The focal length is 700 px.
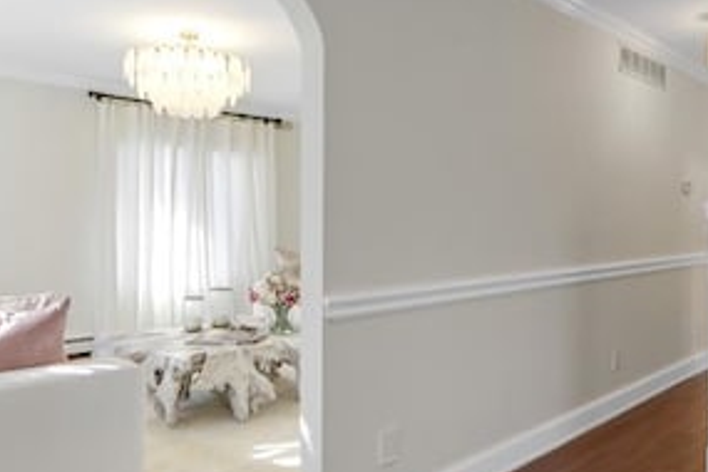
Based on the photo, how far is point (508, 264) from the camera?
3.25 metres

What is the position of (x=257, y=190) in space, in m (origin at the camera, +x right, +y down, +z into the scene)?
(-0.95, -0.46, 7.20)

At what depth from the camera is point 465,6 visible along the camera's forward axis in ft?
9.83

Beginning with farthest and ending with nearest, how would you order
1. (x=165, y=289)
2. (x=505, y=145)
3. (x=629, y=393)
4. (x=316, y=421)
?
(x=165, y=289)
(x=629, y=393)
(x=505, y=145)
(x=316, y=421)

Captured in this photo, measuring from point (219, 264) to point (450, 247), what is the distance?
171 inches

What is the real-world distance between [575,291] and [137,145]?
4.23 metres

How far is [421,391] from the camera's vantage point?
2790 mm

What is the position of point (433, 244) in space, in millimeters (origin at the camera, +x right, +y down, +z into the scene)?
(334, 36, 2847)

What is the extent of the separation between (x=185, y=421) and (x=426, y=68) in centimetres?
262

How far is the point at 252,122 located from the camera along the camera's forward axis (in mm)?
7177

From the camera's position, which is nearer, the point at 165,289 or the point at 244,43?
the point at 244,43

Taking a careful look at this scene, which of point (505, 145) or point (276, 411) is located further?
point (276, 411)

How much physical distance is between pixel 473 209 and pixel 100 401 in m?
1.70

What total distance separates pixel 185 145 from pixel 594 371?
4336 mm

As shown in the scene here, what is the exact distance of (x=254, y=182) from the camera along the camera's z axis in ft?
23.6

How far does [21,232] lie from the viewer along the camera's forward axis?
584 cm

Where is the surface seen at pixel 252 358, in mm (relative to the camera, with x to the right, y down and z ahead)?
(-615, 763, 4398)

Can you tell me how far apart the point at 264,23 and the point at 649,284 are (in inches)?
118

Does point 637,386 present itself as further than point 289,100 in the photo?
No

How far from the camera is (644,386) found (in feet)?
14.3

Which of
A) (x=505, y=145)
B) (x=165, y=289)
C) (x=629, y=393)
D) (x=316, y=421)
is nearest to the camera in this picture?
(x=316, y=421)

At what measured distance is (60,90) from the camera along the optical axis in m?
6.02

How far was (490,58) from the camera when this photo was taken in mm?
3140
